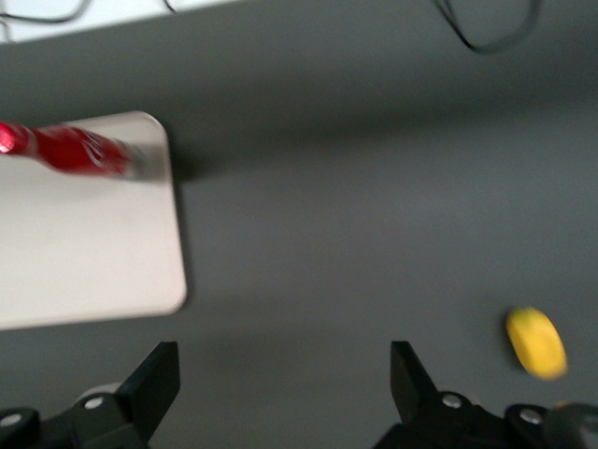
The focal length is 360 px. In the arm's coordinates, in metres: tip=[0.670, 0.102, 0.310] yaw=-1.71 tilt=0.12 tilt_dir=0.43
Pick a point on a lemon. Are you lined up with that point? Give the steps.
Lemon: pixel (536, 340)
Spot straight below the gripper: (313, 258)
Offset right in the image ≈ 0.265 m
Offset up in the image ≈ -0.098 m
Image right, in the arm's axes = (cos(yaw), sin(yaw)) = (cos(-1.71), sin(-1.71)) = (-0.139, -0.990)
Image up, in the arm's axes = (-sin(yaw), cos(yaw)) = (0.990, -0.139)
Move = offset right · image right + offset up · image up = 0.265 · (-0.139, -0.990) + (-0.098) · (0.990, -0.139) = (-0.134, -0.249) m
Goal = tip + move = (0.670, 0.102) + (-0.134, -0.249) = (0.536, -0.147) m
Length of the move = √((-0.134)² + (-0.249)²) = 0.283 m
Lined up (within 0.02 m)? 0.283 ≥ 0.02, so no
